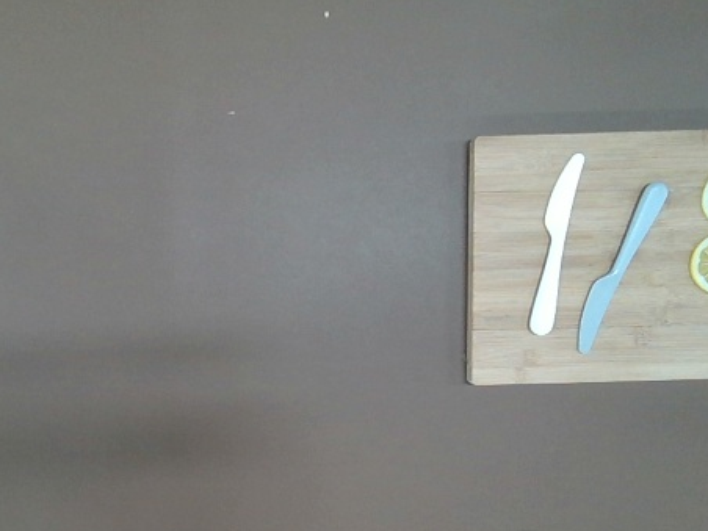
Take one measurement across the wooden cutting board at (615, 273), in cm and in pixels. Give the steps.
True size ≈ 23.7 cm
Edge pixels: (612, 134), (619, 380)
Size in pixels = √((619 − 612)² + (380 − 134)²) = 246 px
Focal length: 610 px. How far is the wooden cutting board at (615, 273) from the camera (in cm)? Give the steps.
Depth = focal length × true size ÷ size in pixels = 610 × 23.7 ÷ 246 = 58.8 cm
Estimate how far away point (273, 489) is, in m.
0.625
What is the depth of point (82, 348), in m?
0.609
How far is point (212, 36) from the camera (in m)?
0.571
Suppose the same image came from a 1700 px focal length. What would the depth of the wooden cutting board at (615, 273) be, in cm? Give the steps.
Depth = focal length × true size ÷ size in pixels = 1700 × 23.7 ÷ 246 = 163.8 cm
